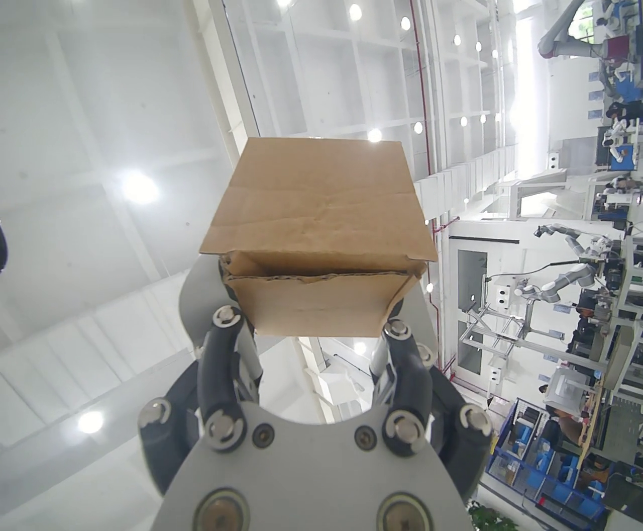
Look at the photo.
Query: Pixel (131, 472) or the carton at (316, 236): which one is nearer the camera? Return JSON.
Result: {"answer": "carton at (316, 236)"}
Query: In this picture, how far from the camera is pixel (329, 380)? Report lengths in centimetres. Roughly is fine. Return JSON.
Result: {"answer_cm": 337}
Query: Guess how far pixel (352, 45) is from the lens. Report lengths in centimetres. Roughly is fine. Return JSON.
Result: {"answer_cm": 293}
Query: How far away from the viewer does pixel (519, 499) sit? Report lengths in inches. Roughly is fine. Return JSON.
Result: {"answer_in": 132}
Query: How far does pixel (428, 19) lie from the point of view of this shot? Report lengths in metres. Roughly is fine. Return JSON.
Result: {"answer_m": 3.32}
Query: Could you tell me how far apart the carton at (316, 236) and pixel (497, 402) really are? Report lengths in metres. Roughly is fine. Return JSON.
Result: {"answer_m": 7.04}
